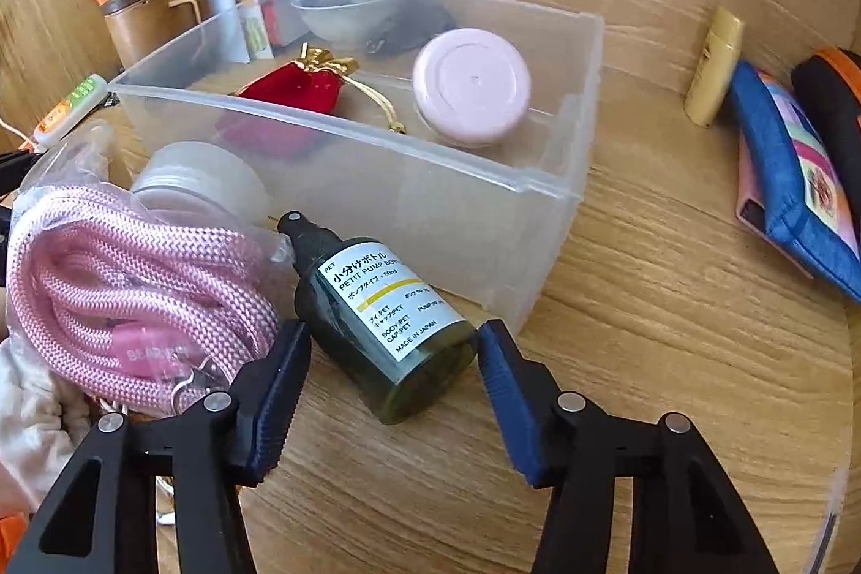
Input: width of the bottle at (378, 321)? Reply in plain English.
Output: 3.7 cm
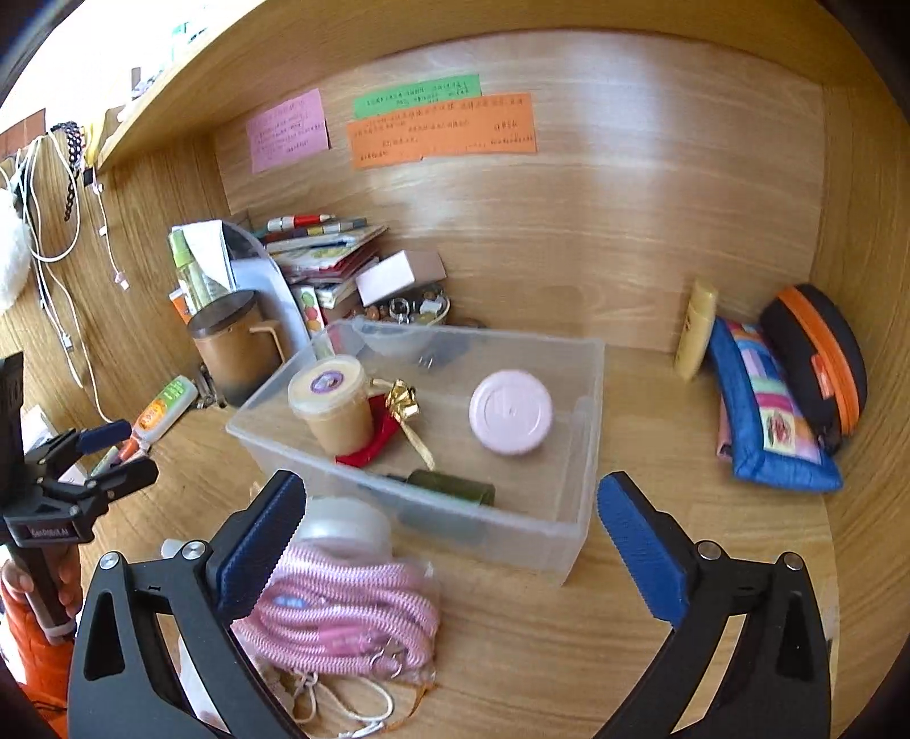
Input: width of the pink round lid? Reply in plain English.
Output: 6.0 cm
